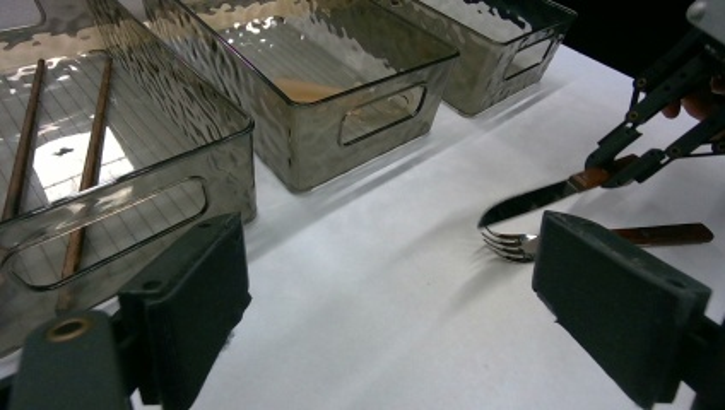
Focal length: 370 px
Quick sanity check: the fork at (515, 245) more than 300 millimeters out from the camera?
no
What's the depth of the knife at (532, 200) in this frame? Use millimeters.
260 millimeters
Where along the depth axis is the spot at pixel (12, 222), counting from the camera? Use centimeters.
13.7 centimeters
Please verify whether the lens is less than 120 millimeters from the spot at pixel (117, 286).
no
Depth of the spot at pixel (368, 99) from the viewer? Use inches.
9.6 inches
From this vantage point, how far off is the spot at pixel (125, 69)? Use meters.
0.326 meters
